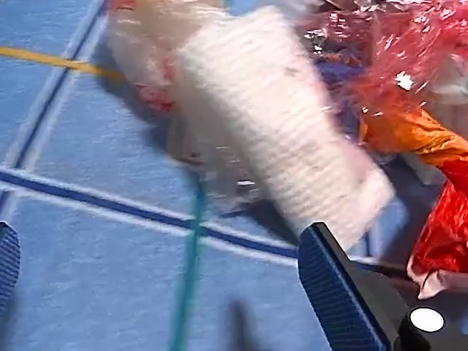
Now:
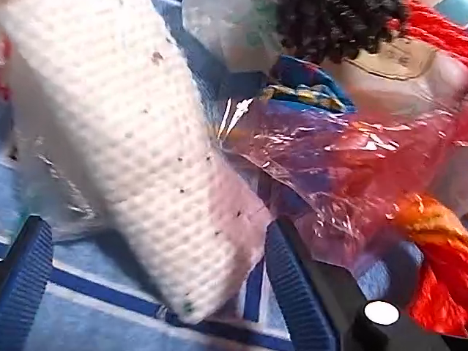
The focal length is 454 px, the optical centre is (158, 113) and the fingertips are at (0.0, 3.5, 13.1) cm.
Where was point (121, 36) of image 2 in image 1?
[264, 59]
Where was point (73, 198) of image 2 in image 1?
[243, 179]
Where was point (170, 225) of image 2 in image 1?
[306, 192]
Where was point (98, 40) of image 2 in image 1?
[248, 64]
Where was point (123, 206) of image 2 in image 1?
[272, 182]
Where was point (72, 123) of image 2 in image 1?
[234, 125]
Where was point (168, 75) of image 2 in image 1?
[300, 84]
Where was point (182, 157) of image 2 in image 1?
[313, 143]
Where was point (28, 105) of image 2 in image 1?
[200, 115]
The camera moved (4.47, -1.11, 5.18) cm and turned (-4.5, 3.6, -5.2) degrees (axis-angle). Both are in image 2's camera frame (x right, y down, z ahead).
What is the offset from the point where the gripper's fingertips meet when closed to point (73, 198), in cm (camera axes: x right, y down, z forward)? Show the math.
Same point in image 1: (243, 179)
Lens distortion: small
Without the rotation = (243, 179) rotated by (4.5, -3.6, 5.2) degrees = (209, 149)
Disparity in x = 209 − 73 = 136 px
Pixels from centre = 209 − 158 = 51 px
Depth = (focal length × move right − pixels from centre × move ahead) ÷ disparity = (454 × 4.47 − 51 × 5.18) ÷ 136 = (2029.38 − 264.18) ÷ 136 = 1765.2 ÷ 136 = 13.0 cm
Right of the camera = (x − centre x) × depth ÷ focal length = (73 − 158) × 13.0 ÷ 454 = -2.4 cm
Down from the camera = (y − centre y) × depth ÷ focal length = (198 − 113) × 13.0 ÷ 454 = 2.4 cm
Offset = (right, down, depth) − fingertips = (-2.4, 2.4, 13.0) − (0.0, 3.5, 13.1) = (-2.4, -1.1, -0.1) cm
Between the fingers? maybe
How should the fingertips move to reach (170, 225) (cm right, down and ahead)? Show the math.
Same point in image 1: (306, 192)
Lens distortion: too large to triangulate
Estimated depth ≈ 12.1 cm
Right of the camera = (x − centre x) × depth ÷ focal length = (170 − 158) × 12.1 ÷ 454 = 0.3 cm
Down from the camera = (y − centre y) × depth ÷ focal length = (225 − 113) × 12.1 ÷ 454 = 3.0 cm
Offset = (right, down, depth) − fingertips = (0.3, 3.0, 12.1) − (0.0, 3.5, 13.1) = (0.3, -0.5, -1.0) cm
Between the fingers? yes
